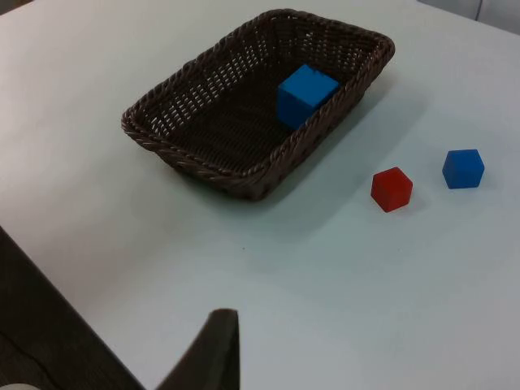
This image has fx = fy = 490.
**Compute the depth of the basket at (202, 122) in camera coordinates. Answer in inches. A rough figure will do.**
approx. 24 inches

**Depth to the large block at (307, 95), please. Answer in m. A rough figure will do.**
approx. 0.53 metres

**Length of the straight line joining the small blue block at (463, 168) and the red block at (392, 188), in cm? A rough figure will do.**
approx. 8 centimetres

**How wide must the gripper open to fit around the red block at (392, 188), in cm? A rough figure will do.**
approx. 4 centimetres

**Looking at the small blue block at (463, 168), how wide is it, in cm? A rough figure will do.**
approx. 4 centimetres

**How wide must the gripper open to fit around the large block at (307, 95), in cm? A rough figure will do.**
approx. 7 centimetres

